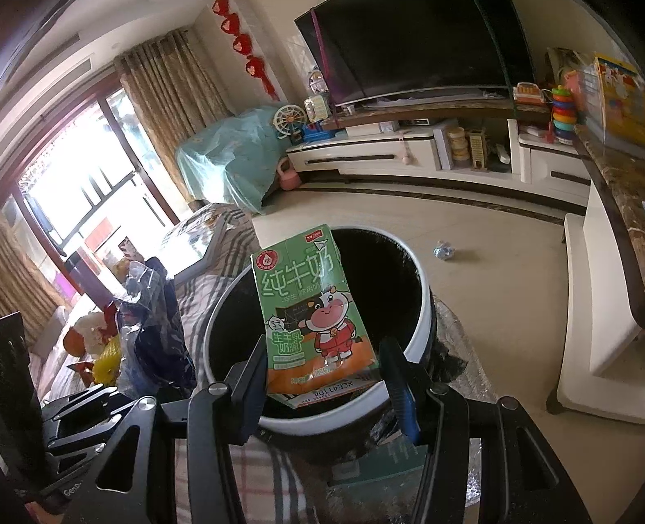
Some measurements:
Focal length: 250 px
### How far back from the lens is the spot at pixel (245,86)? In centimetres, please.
The camera is 199.3 cm from the spot at pixel (245,86).

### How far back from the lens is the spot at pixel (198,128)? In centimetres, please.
The camera is 216.2 cm from the spot at pixel (198,128).

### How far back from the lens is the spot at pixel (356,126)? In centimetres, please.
The camera is 128.5 cm from the spot at pixel (356,126).

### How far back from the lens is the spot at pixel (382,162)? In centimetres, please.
The camera is 129.7 cm from the spot at pixel (382,162).

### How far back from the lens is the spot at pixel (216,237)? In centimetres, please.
The camera is 43.5 cm from the spot at pixel (216,237).

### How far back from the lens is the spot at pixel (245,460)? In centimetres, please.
The camera is 13.8 cm from the spot at pixel (245,460).

